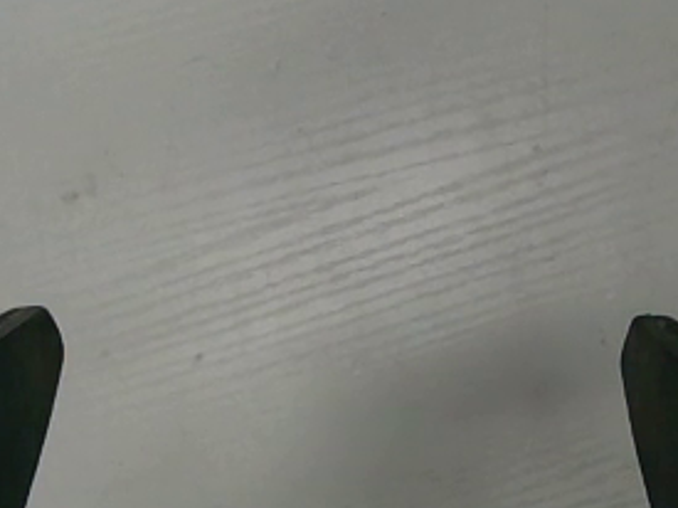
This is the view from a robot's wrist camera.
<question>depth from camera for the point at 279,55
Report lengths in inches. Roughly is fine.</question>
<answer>11 in</answer>
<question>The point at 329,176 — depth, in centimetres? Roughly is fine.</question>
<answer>27 cm</answer>
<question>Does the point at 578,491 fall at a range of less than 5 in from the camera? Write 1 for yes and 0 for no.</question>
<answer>0</answer>
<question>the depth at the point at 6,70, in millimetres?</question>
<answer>288 mm</answer>
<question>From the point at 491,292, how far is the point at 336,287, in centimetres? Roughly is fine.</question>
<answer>4 cm</answer>
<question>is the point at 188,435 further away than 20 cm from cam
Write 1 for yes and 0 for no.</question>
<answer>1</answer>
